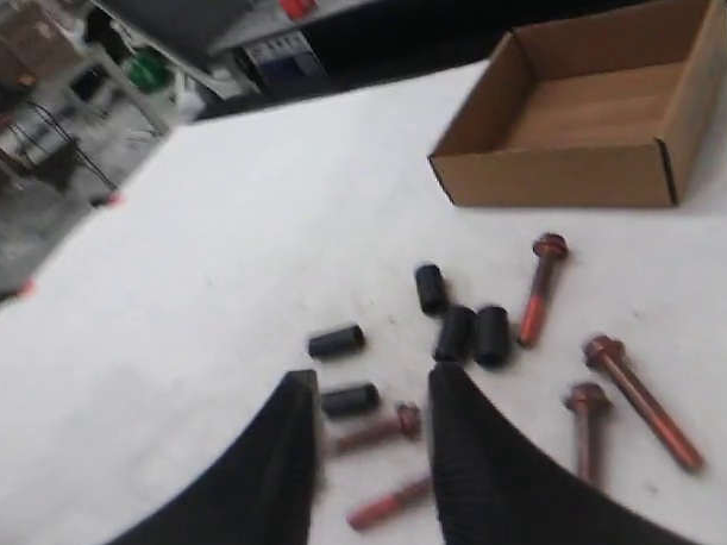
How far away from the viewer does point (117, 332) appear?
52.0 cm

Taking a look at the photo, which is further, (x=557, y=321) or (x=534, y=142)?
(x=534, y=142)

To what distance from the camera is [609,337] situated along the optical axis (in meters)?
0.29

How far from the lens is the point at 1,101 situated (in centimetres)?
186.3

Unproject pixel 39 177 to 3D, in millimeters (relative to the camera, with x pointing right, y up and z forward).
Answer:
(-1219, 357, 2202)

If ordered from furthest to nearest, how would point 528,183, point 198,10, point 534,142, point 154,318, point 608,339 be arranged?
point 198,10 → point 154,318 → point 534,142 → point 528,183 → point 608,339

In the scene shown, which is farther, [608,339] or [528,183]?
[528,183]

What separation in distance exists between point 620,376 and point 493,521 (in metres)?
0.22

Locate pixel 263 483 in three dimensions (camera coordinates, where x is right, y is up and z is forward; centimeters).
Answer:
(-1.4, -2.9, 8.3)

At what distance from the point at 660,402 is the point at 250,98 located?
2.224 feet

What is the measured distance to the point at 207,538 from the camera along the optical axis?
0.233ft

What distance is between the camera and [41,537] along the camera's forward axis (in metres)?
0.39

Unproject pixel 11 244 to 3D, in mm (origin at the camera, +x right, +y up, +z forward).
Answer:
(-1212, 97, 2021)

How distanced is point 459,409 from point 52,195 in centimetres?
236.7

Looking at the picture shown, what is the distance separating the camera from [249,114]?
750 millimetres

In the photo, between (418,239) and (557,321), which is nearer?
(557,321)

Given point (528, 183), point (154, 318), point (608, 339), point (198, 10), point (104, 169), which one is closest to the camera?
point (608, 339)

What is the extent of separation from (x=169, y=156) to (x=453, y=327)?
58.2 centimetres

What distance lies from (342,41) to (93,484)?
21.98 inches

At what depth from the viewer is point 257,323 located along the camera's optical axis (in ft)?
1.43

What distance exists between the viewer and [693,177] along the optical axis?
33.7cm

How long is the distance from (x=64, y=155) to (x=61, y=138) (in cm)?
12.6

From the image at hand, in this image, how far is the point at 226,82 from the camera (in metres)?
1.27
